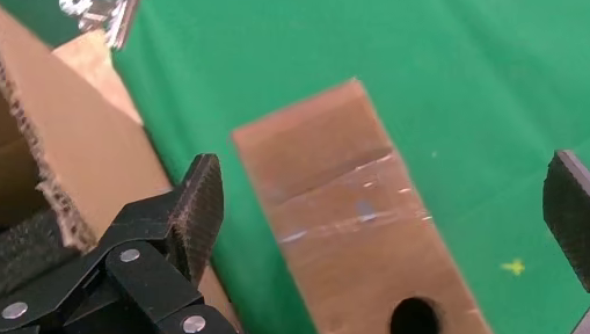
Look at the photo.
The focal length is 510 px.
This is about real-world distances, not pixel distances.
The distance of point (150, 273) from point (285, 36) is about 34.8 cm.
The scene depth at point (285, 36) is 42.8 cm.
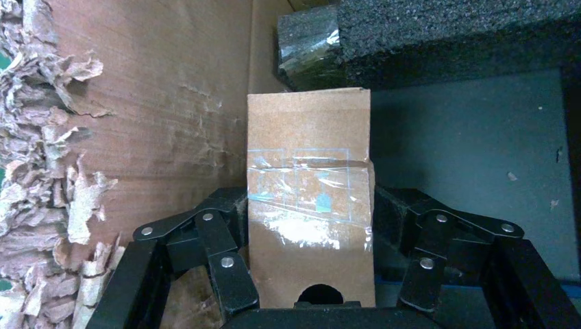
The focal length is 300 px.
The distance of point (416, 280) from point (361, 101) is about 7.7 cm.
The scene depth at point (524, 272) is 8.9 cm.
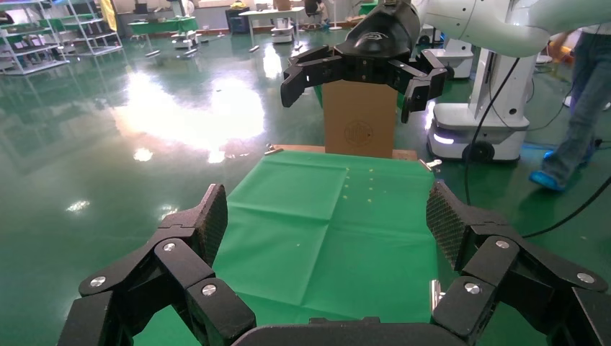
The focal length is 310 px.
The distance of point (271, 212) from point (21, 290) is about 136.2 cm.
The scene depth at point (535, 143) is 216.3 cm.
